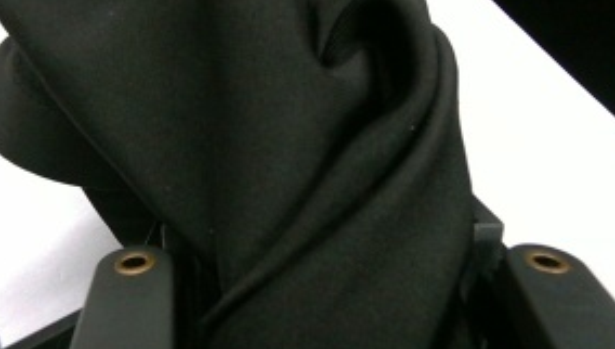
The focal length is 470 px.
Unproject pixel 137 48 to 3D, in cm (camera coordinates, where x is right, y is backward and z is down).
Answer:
(-3.1, -8.2, -2.3)

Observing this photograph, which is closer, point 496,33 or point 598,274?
point 598,274

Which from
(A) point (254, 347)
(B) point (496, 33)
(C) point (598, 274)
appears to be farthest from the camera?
(B) point (496, 33)

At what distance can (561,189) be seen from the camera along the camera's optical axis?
1.217 feet

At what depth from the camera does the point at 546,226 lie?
34.4cm

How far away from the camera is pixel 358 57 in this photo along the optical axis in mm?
77

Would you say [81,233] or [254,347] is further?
[81,233]

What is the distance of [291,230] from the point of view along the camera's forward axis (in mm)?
70

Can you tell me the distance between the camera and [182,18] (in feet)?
0.274

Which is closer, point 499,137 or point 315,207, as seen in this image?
point 315,207

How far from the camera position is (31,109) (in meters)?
0.095

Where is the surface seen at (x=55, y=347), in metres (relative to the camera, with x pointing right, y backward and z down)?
(-0.038, -0.068, 0.026)

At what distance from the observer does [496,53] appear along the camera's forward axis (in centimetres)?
42.7

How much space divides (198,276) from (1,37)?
0.227 m

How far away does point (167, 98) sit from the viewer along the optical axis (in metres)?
0.082

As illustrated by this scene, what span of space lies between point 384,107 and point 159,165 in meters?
0.040

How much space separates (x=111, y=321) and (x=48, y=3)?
0.058 metres

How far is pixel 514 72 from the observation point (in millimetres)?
423

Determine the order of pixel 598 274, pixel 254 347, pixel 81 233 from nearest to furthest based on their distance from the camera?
pixel 254 347 → pixel 81 233 → pixel 598 274

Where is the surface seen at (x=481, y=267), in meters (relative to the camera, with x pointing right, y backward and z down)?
(0.028, -0.080, 0.015)

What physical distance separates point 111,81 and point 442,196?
5.9 cm

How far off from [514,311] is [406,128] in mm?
29

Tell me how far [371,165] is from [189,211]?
3.2cm
